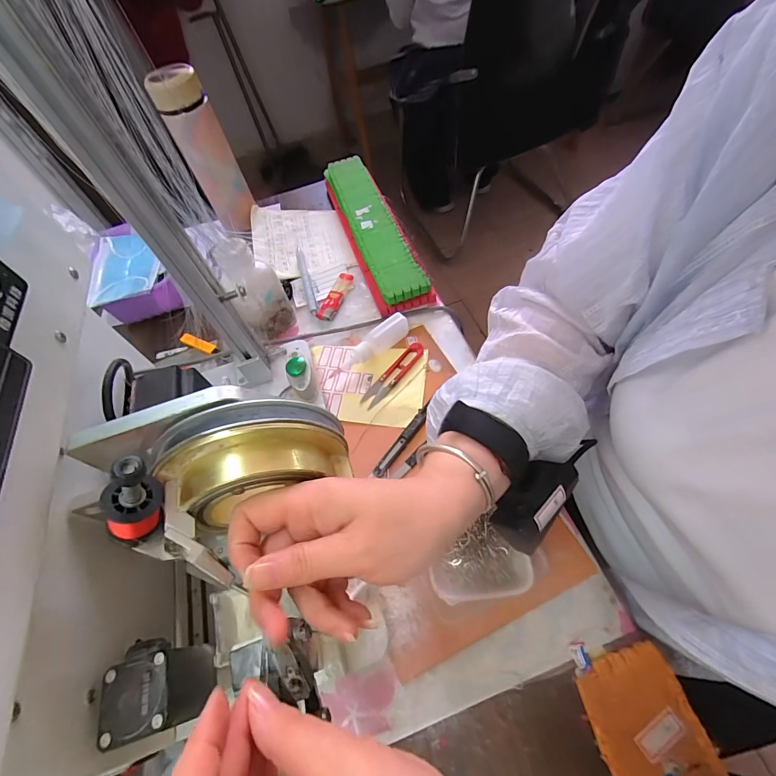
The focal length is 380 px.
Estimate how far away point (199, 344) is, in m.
0.51
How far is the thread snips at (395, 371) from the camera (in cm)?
44.6
